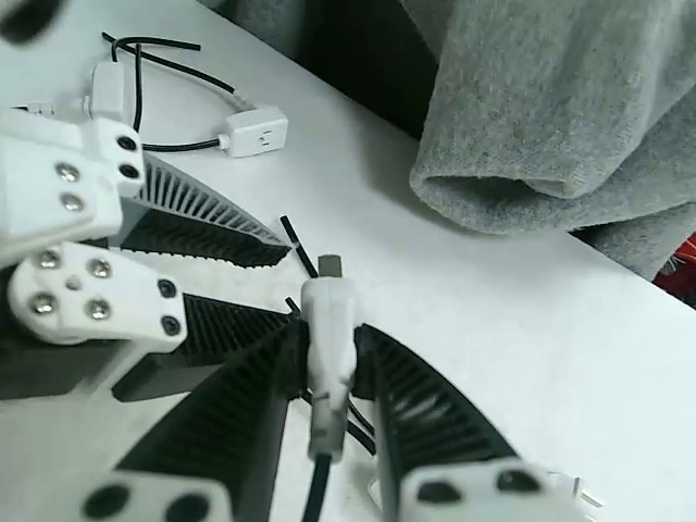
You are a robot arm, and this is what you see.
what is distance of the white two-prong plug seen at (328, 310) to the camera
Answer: It's roughly 135 mm from the lens.
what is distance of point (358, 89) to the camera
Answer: It's roughly 519 mm from the lens.
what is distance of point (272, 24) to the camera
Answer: It's roughly 510 mm from the lens.
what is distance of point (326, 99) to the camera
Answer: It's roughly 507 mm from the lens.
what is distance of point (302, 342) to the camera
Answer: It's roughly 130 mm from the lens.
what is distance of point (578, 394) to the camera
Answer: It's roughly 356 mm from the lens.
